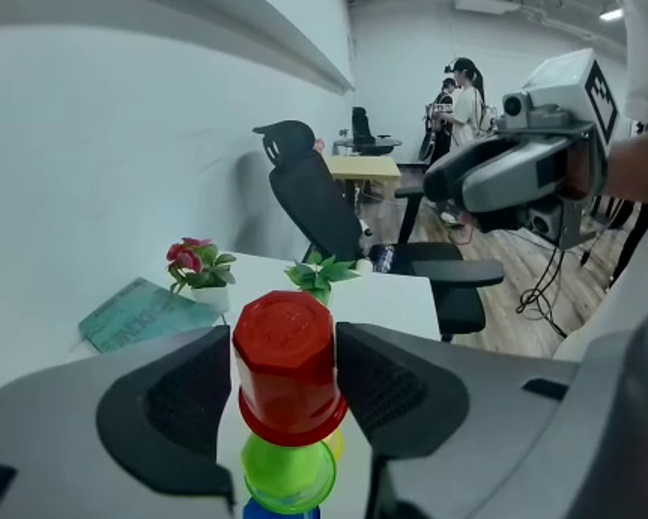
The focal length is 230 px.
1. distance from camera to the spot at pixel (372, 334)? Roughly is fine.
9 cm
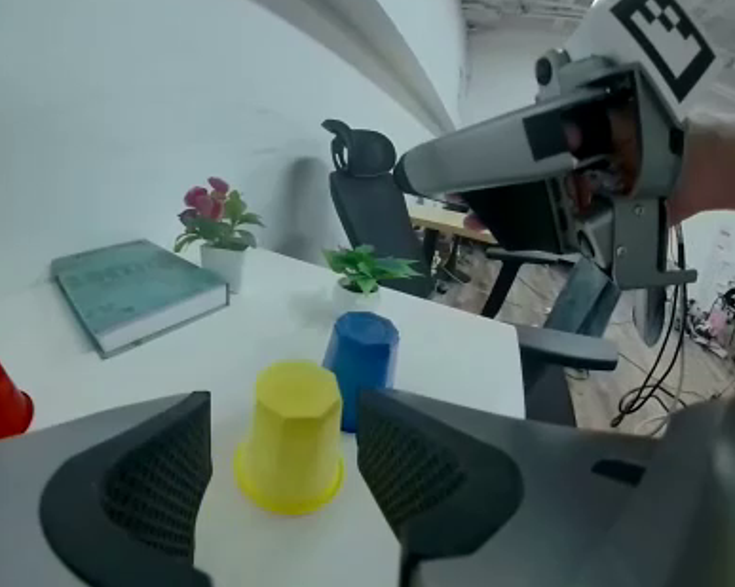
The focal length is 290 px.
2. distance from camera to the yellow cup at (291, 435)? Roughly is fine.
14 cm
